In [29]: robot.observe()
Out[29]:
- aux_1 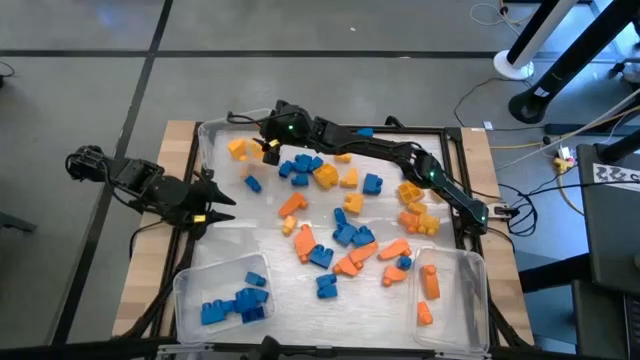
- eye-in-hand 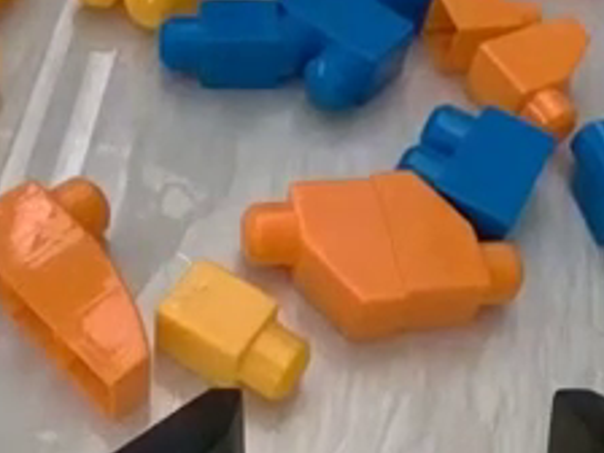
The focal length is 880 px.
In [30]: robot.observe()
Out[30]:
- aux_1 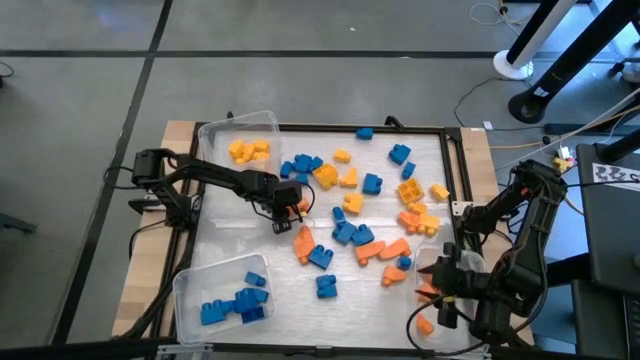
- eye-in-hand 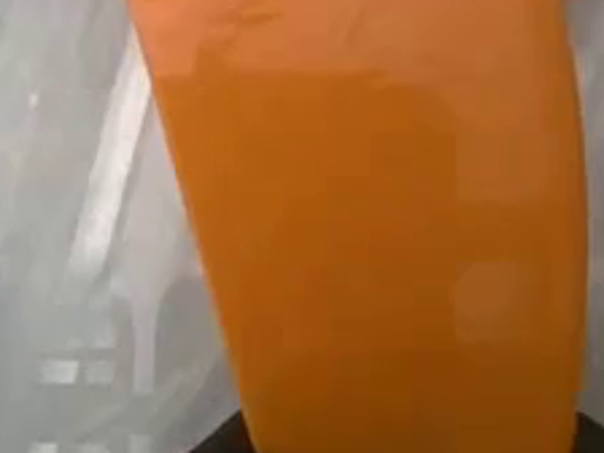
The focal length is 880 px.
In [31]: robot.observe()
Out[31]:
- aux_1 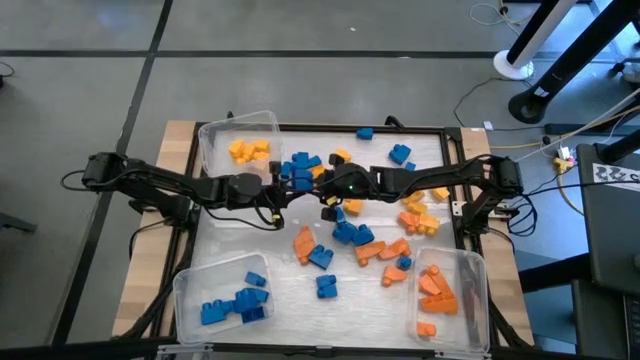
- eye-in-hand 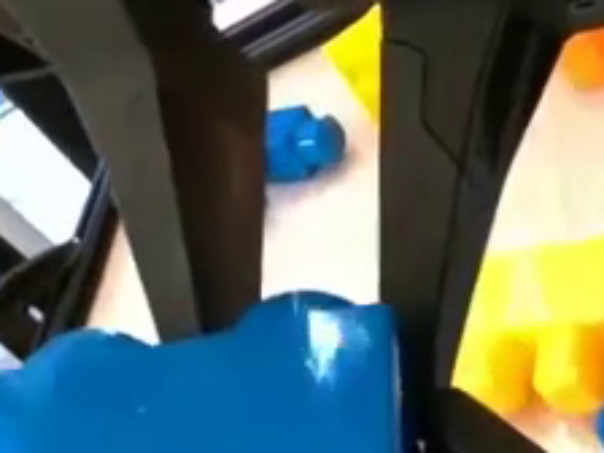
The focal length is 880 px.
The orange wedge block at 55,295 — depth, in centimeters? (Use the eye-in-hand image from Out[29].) Approximately 32 cm.
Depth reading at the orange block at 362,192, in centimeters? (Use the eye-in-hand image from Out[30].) Approximately 7 cm.
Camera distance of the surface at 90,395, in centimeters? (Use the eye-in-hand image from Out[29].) Approximately 33 cm.
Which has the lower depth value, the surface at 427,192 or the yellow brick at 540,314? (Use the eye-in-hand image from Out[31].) The surface at 427,192.
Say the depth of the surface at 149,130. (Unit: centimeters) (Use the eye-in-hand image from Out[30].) Approximately 11 cm.
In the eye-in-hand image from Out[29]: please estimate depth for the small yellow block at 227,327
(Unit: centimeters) Approximately 33 cm.
